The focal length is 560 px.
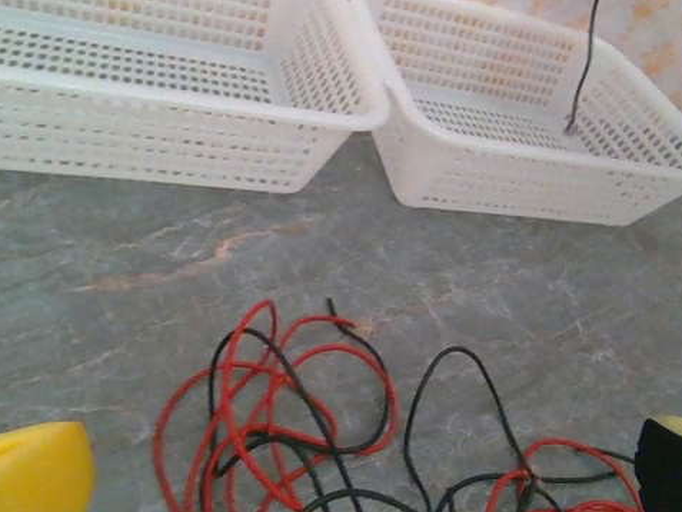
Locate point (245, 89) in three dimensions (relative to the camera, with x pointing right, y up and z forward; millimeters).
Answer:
(-90, 157, 529)

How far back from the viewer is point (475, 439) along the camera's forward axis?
361 mm

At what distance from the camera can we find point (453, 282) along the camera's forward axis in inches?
17.73

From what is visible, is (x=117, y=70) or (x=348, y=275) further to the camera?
(x=117, y=70)

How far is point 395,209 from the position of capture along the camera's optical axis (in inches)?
19.23

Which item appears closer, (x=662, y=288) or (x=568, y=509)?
(x=568, y=509)

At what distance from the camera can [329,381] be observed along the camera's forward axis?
14.00 inches

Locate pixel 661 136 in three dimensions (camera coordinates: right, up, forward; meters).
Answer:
(0.334, 0.125, 0.572)

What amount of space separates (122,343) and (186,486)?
0.301 feet

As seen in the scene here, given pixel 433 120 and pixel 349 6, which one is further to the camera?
pixel 433 120

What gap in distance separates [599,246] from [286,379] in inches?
14.51

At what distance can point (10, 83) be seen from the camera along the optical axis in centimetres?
29.1

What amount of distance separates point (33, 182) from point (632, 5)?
0.657 metres

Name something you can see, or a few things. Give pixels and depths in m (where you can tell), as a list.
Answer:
- baskets (117, 146): 0.361 m
- cables (341, 472)

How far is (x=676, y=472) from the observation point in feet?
0.269

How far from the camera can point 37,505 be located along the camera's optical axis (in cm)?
8.3

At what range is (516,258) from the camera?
498 mm

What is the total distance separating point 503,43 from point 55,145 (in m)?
0.488
